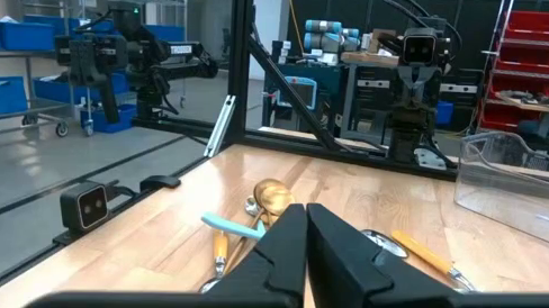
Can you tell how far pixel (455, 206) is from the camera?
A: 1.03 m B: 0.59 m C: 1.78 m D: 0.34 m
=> B: 0.59 m
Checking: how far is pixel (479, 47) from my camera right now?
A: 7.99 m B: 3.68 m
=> B: 3.68 m
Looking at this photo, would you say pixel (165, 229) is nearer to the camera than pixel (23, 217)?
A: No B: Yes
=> B: Yes
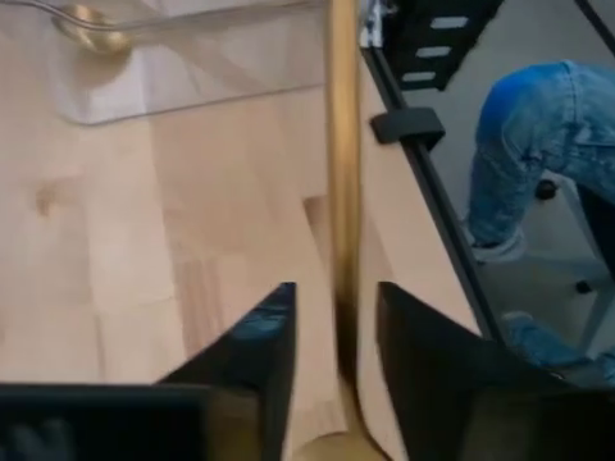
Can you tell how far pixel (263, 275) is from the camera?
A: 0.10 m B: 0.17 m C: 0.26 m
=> C: 0.26 m
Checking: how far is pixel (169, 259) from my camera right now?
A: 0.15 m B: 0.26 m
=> B: 0.26 m
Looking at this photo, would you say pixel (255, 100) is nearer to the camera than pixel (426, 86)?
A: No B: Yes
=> B: Yes
